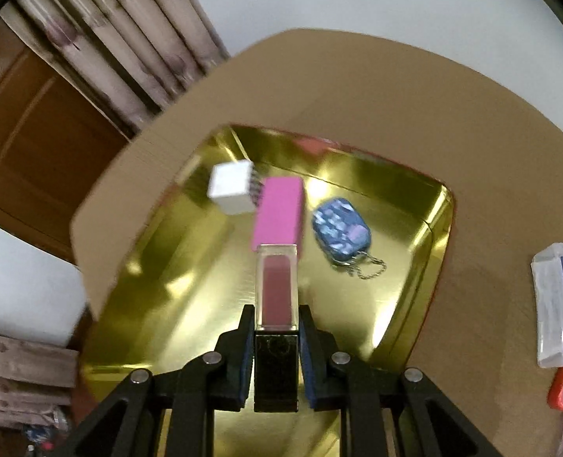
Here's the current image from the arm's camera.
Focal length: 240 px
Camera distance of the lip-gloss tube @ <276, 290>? roughly 10.8 cm
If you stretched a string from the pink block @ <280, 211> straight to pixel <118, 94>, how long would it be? roughly 65.2 cm
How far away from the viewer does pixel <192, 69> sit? roughly 57.5 cm
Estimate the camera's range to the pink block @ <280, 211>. roughly 16.3 cm
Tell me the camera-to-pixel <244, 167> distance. roughly 17.5 cm
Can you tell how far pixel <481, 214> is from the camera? roughly 14.4 cm
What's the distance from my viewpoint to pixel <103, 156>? roughly 59.2 cm
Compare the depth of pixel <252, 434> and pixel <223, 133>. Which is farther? pixel <223, 133>
